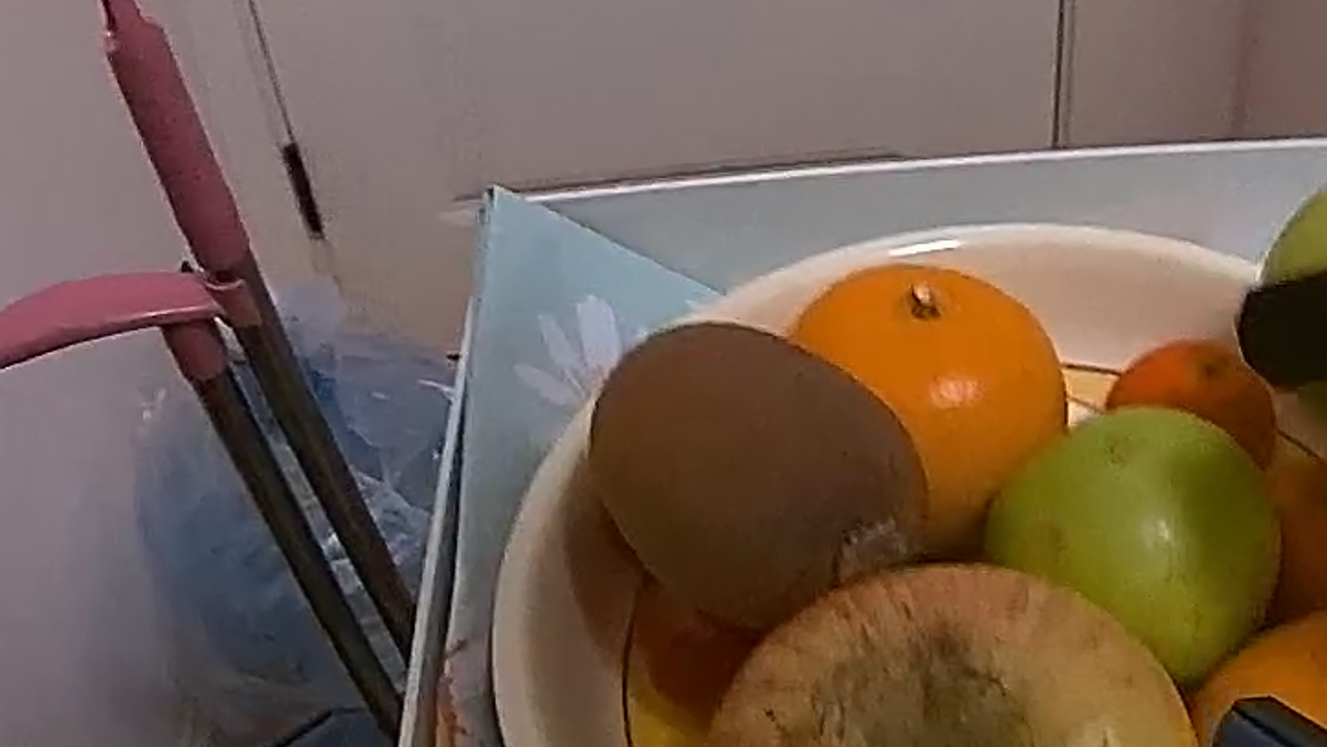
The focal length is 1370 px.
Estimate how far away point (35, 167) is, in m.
0.898
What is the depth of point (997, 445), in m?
0.255
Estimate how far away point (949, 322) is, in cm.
26.0
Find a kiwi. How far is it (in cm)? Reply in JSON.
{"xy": [753, 472], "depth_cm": 21.5}
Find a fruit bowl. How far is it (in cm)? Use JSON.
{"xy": [599, 722], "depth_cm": 24.2}
